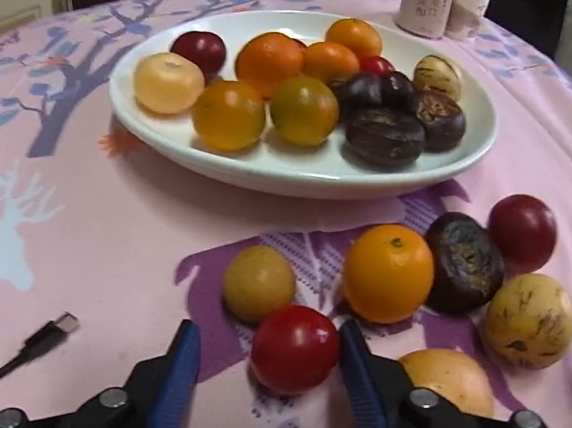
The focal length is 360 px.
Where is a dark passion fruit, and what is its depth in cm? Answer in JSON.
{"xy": [466, 262], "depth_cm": 13.8}
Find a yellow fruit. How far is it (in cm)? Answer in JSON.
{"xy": [258, 283], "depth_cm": 12.6}
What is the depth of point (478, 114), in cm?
19.9
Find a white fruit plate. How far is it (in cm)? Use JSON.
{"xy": [304, 180], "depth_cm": 13.6}
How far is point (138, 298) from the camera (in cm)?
14.3
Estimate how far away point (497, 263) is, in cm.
13.6
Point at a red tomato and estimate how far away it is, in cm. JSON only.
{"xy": [295, 349], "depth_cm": 10.7}
